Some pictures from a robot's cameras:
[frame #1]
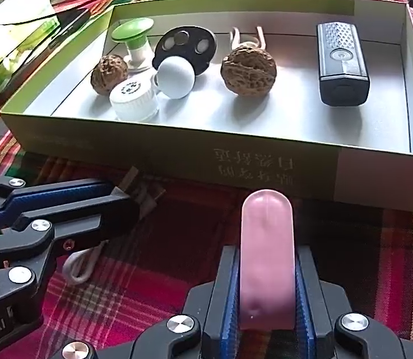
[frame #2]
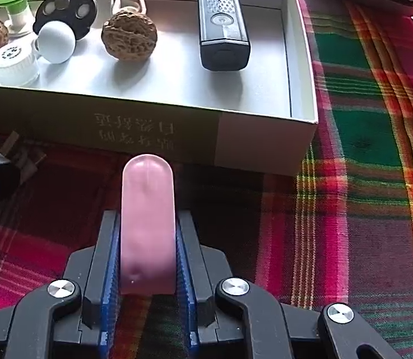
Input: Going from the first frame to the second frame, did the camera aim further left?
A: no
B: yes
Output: A
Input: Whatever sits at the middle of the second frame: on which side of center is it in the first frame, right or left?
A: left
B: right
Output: B
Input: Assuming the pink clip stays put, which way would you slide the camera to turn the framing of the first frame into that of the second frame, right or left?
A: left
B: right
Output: B
